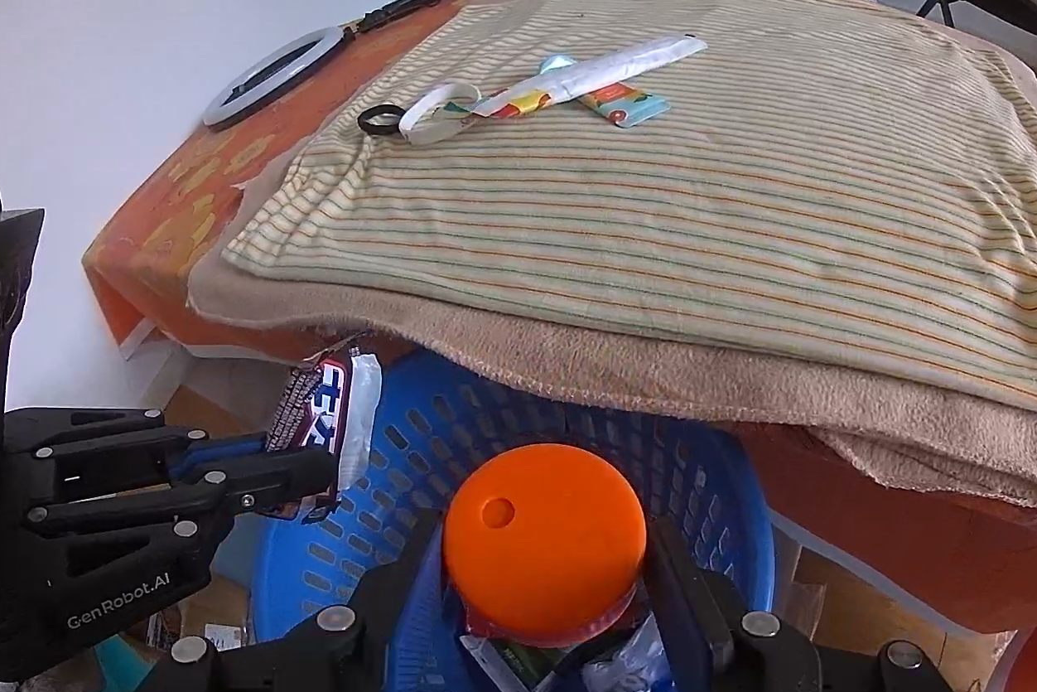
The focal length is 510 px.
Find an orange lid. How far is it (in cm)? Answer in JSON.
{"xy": [544, 541], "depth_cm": 10.6}
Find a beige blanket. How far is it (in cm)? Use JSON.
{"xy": [917, 437], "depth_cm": 13.6}
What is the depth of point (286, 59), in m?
0.631
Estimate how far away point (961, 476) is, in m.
0.129
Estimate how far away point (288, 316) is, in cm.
23.6
